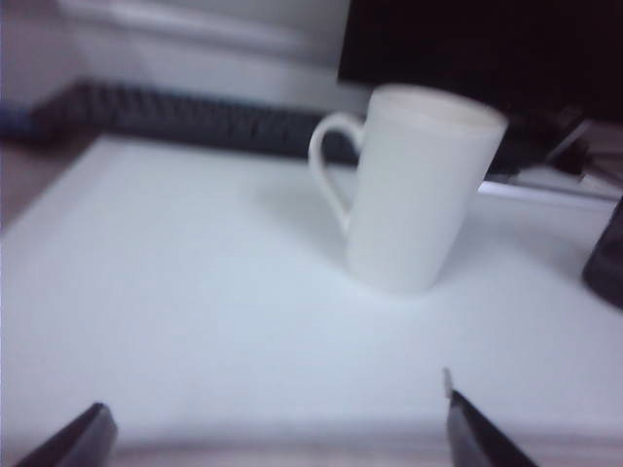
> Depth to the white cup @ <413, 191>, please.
26.5 centimeters.
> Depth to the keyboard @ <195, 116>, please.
48.5 centimeters.
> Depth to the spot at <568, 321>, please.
32.2 centimeters.
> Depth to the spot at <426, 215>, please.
27.4 centimeters.
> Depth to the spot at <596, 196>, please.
53.7 centimeters.
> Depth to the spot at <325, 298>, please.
29.9 centimeters.
